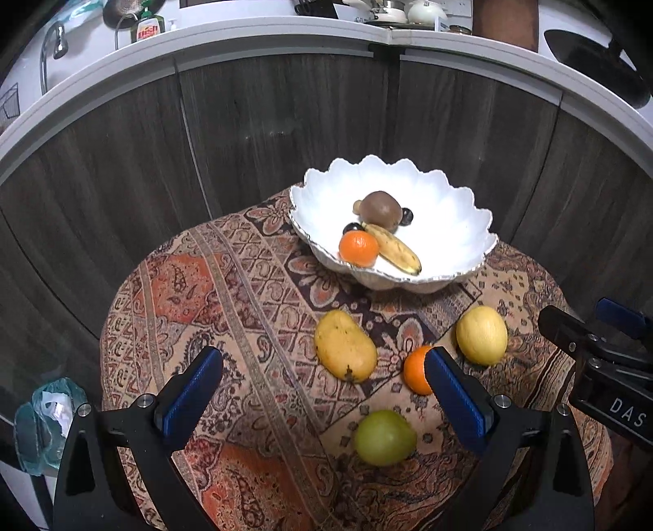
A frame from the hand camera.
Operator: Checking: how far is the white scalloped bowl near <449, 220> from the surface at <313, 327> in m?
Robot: I'd say 0.269 m.
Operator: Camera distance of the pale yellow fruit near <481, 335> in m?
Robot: About 0.200 m.
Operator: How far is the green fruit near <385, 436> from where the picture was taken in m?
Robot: 0.150 m from the camera.
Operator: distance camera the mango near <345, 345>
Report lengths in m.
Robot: The camera is 0.211 m from the mango near <345, 345>.
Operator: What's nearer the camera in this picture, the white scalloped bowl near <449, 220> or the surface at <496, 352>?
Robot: the surface at <496, 352>
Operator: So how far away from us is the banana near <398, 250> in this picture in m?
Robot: 0.293 m.
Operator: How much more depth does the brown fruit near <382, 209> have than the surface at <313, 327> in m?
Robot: It's 0.065 m deeper.
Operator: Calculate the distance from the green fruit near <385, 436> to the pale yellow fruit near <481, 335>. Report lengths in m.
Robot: 0.131 m
